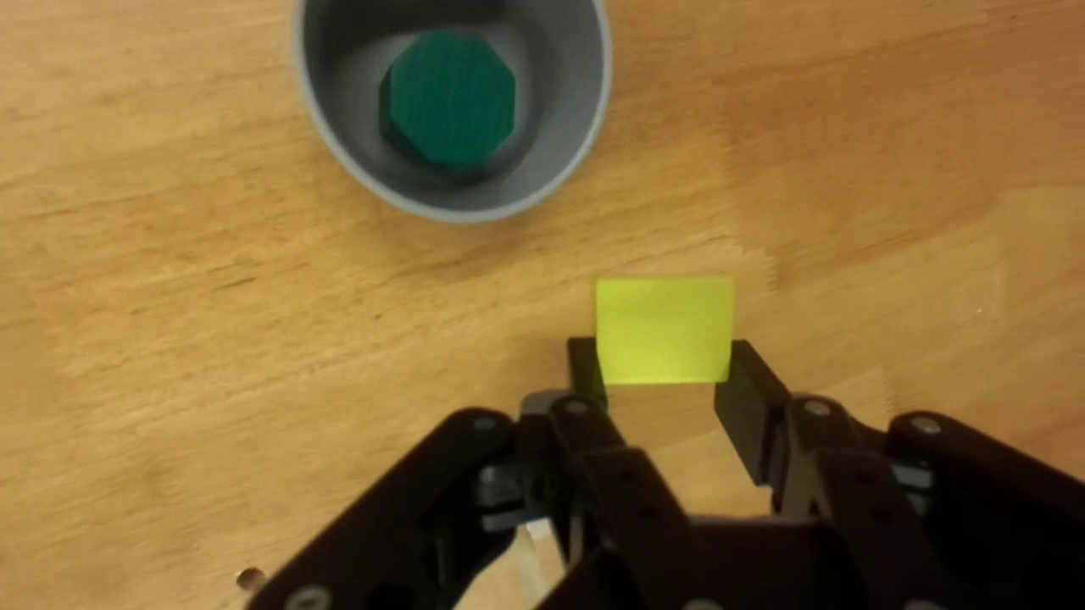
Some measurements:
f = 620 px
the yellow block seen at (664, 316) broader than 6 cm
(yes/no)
No

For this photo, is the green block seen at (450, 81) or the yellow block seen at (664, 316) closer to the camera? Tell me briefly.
The yellow block, I think.

